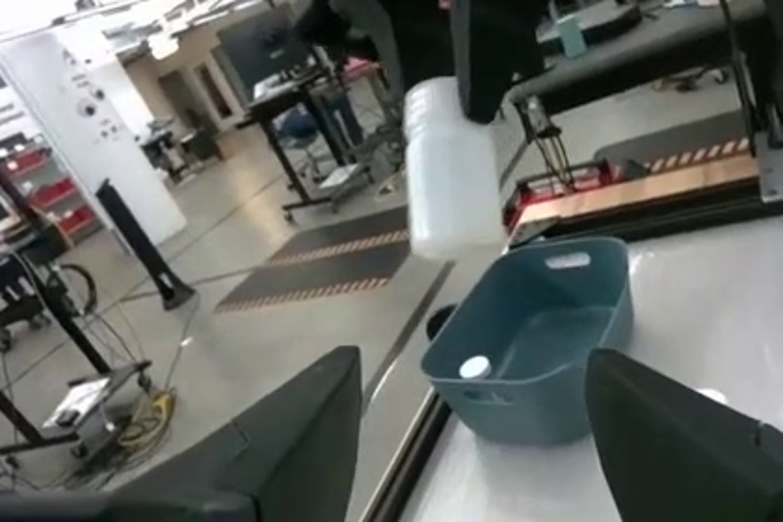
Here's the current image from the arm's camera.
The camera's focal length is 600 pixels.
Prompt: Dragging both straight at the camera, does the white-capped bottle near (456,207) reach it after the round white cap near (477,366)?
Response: no

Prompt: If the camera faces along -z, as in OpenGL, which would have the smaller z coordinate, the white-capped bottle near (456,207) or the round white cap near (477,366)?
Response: the round white cap

